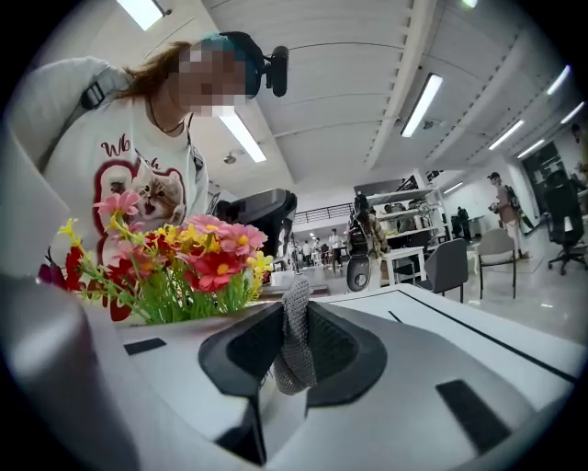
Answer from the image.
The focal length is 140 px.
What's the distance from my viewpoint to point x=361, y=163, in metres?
It's 3.154 metres away.
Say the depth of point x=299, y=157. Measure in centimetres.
Its depth is about 277.3 centimetres.
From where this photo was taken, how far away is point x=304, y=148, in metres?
Looks like 2.510 metres.
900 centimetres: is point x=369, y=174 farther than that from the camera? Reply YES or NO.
NO
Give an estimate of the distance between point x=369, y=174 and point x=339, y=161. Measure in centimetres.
It's about 124.5 centimetres.
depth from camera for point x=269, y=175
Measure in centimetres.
About 326.1 centimetres from the camera.
